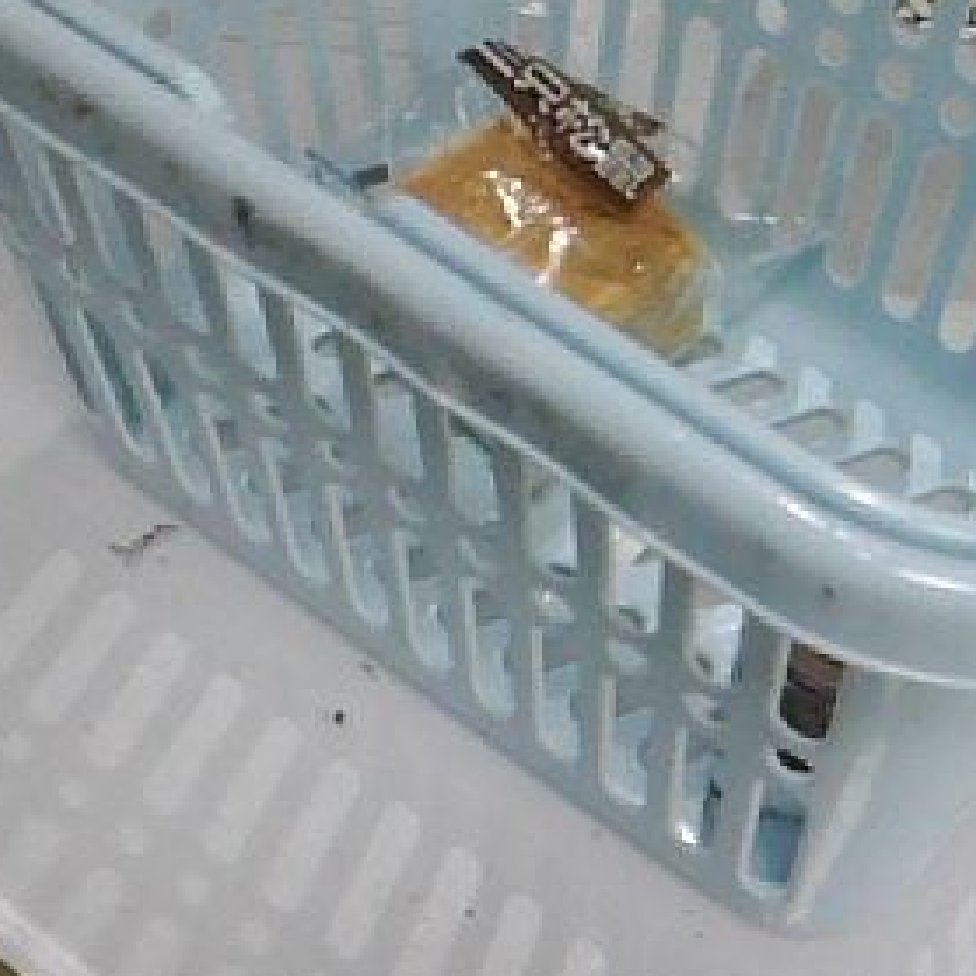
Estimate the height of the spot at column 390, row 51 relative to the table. 5.3 cm
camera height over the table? 36.7 cm
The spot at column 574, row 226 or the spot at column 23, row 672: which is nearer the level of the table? the spot at column 23, row 672
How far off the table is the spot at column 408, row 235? 18.5 cm
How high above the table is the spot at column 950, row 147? 8.5 cm
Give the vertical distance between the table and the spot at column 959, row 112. 9.4 cm
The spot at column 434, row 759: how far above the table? 0.0 cm
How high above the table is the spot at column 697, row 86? 6.2 cm
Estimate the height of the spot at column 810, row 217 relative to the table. 4.4 cm
